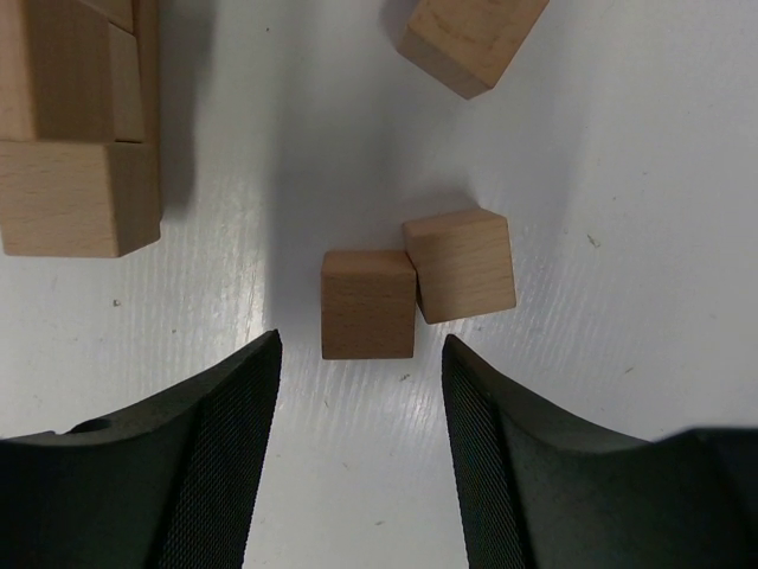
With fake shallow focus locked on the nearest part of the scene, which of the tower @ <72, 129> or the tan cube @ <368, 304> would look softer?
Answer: The tan cube
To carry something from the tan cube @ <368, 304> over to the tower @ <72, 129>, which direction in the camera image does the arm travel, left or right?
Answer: Left
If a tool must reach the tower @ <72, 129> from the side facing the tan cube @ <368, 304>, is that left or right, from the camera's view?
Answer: Right
